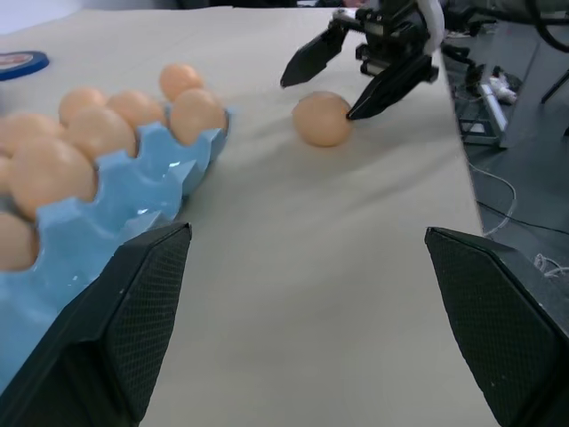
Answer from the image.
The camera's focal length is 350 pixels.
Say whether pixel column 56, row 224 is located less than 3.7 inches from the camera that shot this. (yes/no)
No.
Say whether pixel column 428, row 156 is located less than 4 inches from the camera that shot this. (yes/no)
No.
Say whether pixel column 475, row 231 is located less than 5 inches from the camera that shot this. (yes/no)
No.
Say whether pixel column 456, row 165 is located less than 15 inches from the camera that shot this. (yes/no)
Yes.
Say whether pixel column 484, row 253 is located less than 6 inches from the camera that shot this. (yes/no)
Yes.
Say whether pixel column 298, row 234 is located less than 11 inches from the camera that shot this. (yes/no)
Yes.
